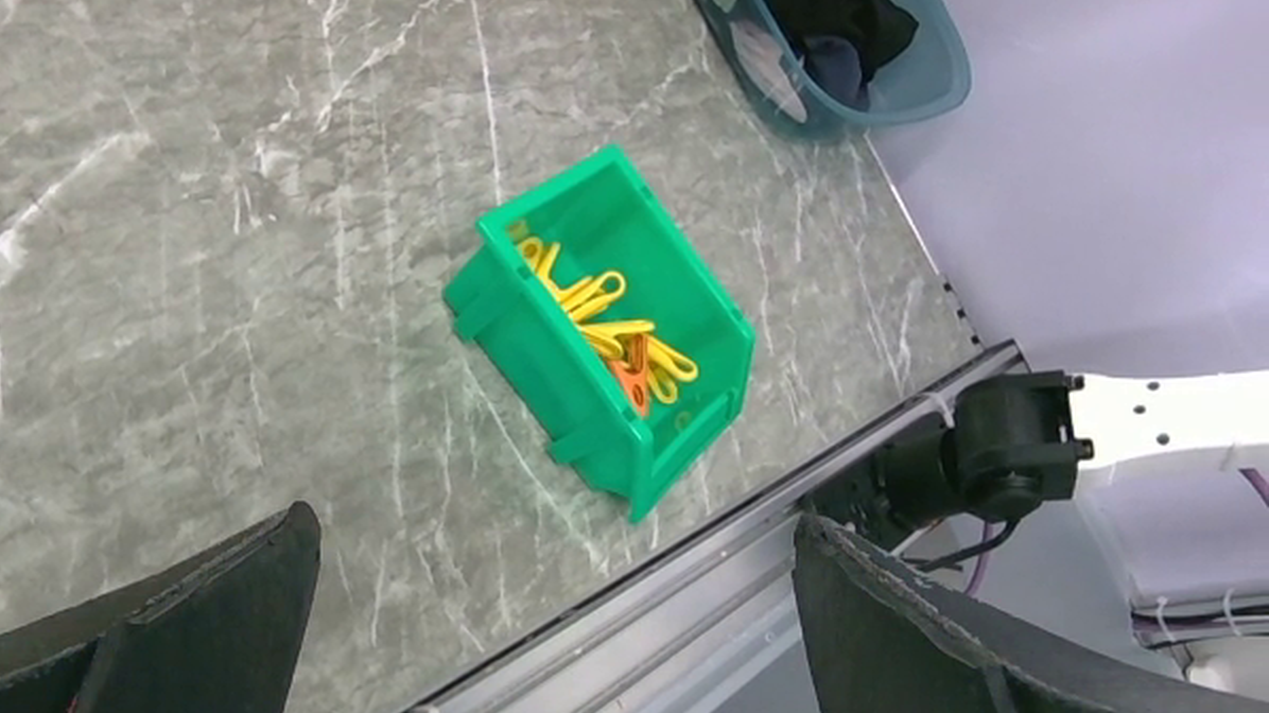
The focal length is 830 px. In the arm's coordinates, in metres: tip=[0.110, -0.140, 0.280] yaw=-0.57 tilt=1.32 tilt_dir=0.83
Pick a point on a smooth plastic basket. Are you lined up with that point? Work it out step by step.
Smooth plastic basket: at (605, 221)
Going straight down, the gripper lands at: (223, 667)
Gap right in the picture ≈ 0.163 m
Gap up in the picture ≈ 0.268 m
Picture right, in the arm's axes = (cos(yaw), sin(yaw)) = (cos(-0.57), sin(-0.57)) = (0.842, -0.540)
Picture up, in the arm's axes = (-sin(yaw), cos(yaw)) = (0.540, 0.842)
Move = gap right × picture right + gap up × picture up = 0.163 × (0.842, -0.540) + 0.268 × (0.540, 0.842) = (0.282, 0.138) m
Target = tip + move = (0.110, -0.140) + (0.282, 0.138) = (0.392, -0.002) m
Length of the move = √(0.282² + 0.138²) = 0.314 m
Lined up (within 0.02 m)? 0.314 ≥ 0.02, so no
